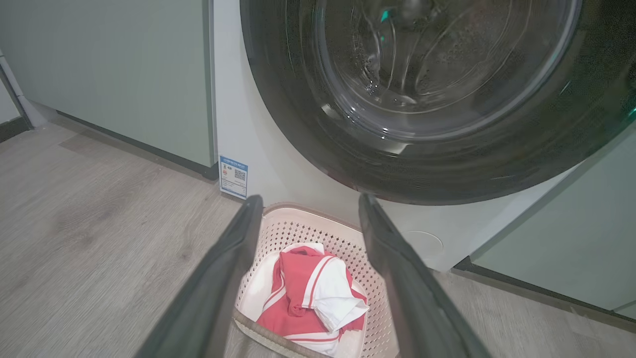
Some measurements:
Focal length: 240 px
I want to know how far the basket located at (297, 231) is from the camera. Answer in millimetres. 532mm
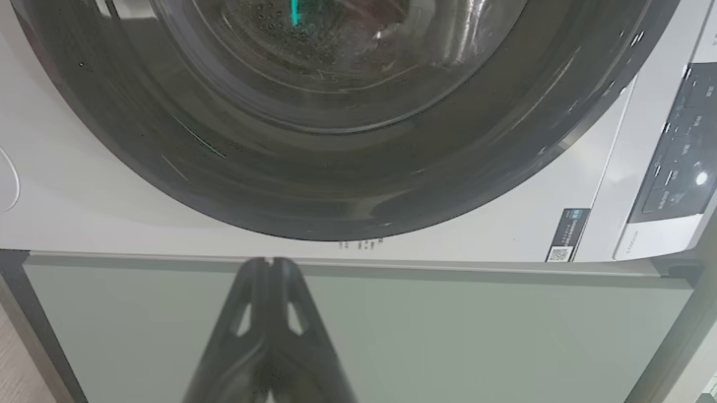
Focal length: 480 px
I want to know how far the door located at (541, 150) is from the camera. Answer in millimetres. 436mm
